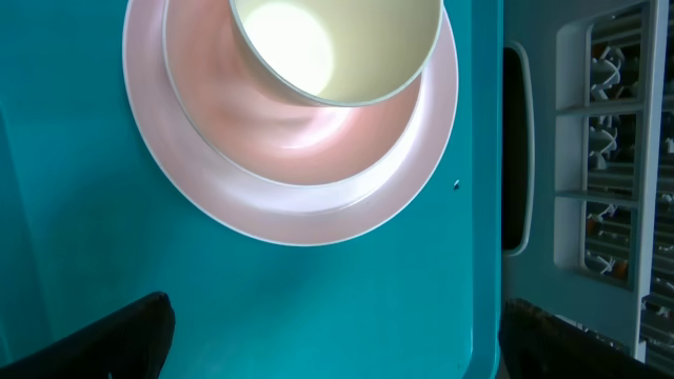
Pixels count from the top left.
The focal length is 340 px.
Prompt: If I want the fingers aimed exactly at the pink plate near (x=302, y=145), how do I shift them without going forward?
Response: Left: 2.0 centimetres; up: 0.7 centimetres

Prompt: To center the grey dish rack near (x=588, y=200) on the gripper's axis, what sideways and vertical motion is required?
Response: Right: 15.8 centimetres; down: 2.7 centimetres

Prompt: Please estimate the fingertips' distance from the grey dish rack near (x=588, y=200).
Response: 19.9 centimetres

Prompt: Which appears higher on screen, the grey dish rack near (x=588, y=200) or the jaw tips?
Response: The grey dish rack near (x=588, y=200)

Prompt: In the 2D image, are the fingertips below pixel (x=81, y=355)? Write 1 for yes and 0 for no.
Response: 0

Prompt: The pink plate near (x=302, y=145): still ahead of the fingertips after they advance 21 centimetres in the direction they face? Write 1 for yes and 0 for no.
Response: 0

